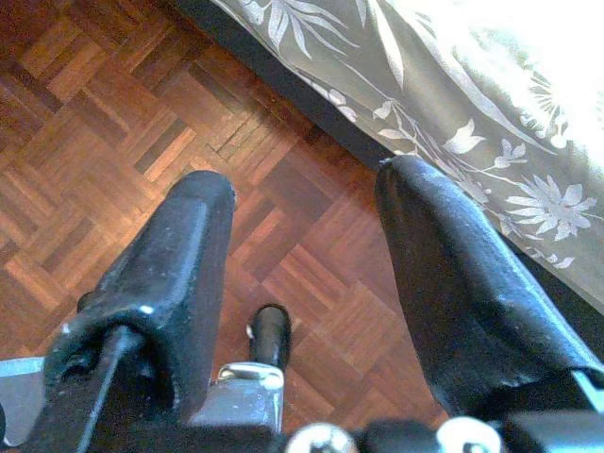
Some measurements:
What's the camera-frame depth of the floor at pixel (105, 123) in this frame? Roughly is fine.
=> Roughly 73 cm.
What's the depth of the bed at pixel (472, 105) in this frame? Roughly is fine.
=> Roughly 35 cm.
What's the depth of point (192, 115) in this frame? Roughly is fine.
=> Roughly 73 cm.
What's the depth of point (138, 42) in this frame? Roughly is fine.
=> Roughly 74 cm.
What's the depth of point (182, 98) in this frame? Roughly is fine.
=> Roughly 73 cm.
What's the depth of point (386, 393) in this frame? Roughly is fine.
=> Roughly 69 cm.
